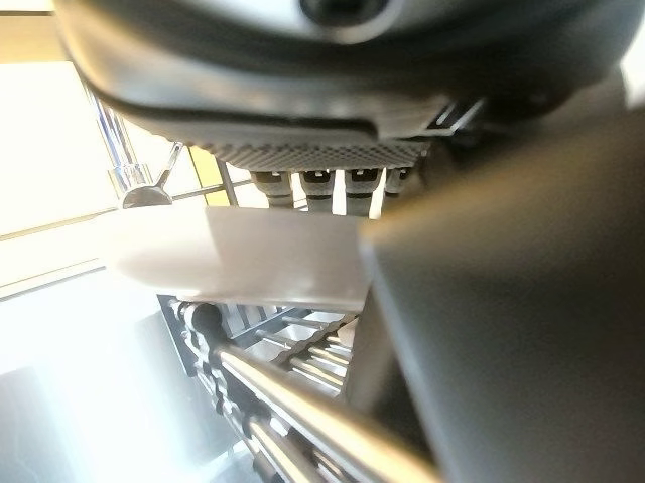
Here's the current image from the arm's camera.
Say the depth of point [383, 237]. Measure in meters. 0.060 meters.
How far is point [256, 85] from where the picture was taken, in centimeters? 5.2 centimeters.
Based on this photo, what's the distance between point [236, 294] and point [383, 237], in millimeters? 78 millimeters.
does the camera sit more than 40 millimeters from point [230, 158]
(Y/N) Y.
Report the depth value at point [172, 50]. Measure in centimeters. 4.6 centimeters.
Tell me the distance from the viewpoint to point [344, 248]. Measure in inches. 4.1 inches.
